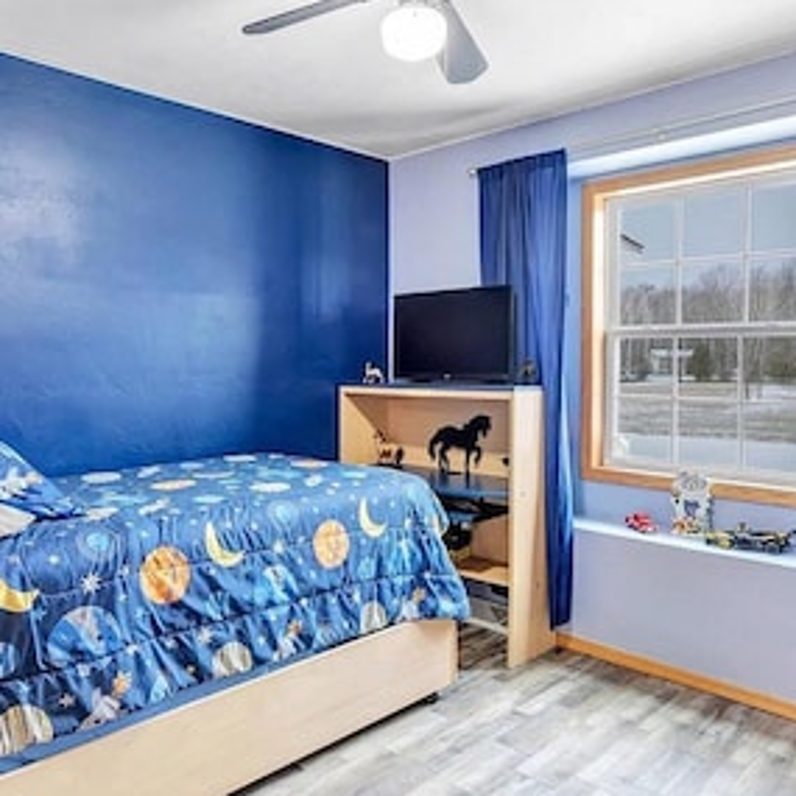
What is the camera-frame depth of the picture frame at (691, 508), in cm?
318.9
